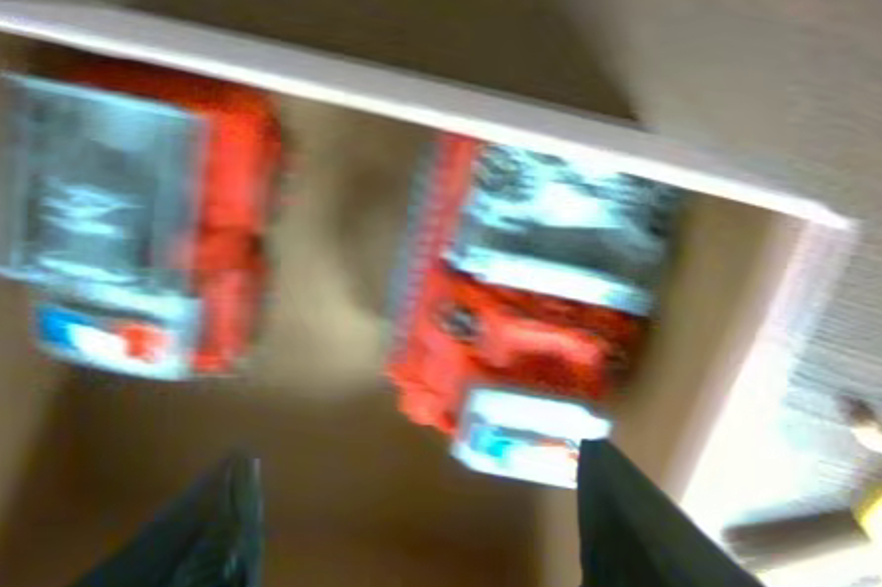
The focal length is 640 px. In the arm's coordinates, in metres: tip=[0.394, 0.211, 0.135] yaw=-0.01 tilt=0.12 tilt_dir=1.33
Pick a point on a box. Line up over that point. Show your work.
Box: pixel (457, 542)
Going straight down, the gripper lands at: (393, 219)
Gap right in the picture ≈ 0.027 m
Gap up in the picture ≈ -0.143 m
Picture right, in the arm's axes = (cos(yaw), sin(yaw)) = (cos(-0.01), sin(-0.01)) = (1.000, -0.010)
Picture up, in the arm's axes = (-sin(yaw), cos(yaw)) = (0.010, 1.000)
Move = gap right × picture right + gap up × picture up = 0.027 × (1.000, -0.010) + (-0.143) × (0.010, 1.000) = (0.026, -0.143) m
Goal = tip + move = (0.394, 0.211) + (0.026, -0.143) = (0.420, 0.068) m
Distance to move = √(0.026² + (-0.143)²) = 0.145 m
Lined up to begin with (within 0.02 m)? 0.145 ≥ 0.02, so no
